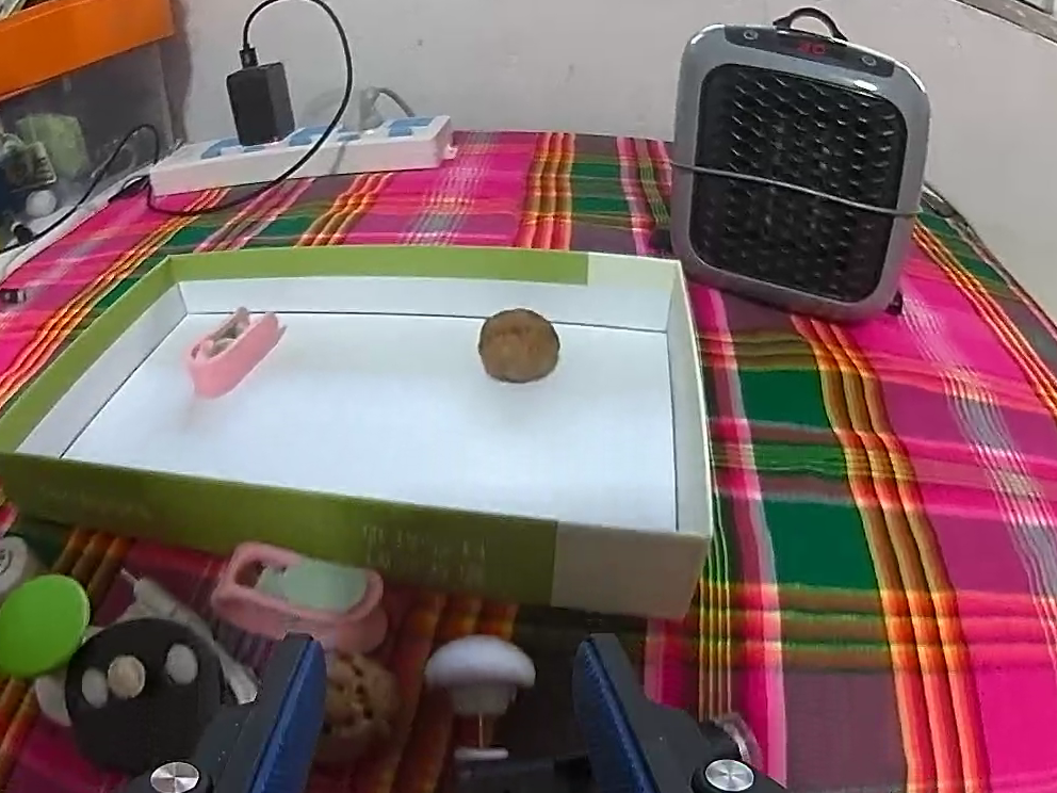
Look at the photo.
<question>Suppose the green disc @ [38, 624] got nudged directly toward the brown ball. Would it move to the right or left in the image?</question>
<answer>right</answer>
<question>Would the pink clip mostly fit inside a crop of the image's right half?</question>
<answer>no</answer>
<question>If a divider were set up midway between the white mushroom-shaped knob and the pink clip, which compartment would the pink clip end up in, from the camera's view: right or left?</question>
<answer>left</answer>
<question>If a banner gradually covered the image from the top down, which of the brown ball or the white mushroom-shaped knob would be hidden first?</question>
<answer>the brown ball</answer>
<question>From the camera's view, which of right or left makes the statement 'the black disc @ [145, 693] lies to the ___ of the white mushroom-shaped knob' untrue?</question>
<answer>right</answer>
<question>Suppose the green disc @ [38, 624] moved straight down the image without any sideways drift. Would it end up in the right half of the frame?</question>
<answer>no</answer>
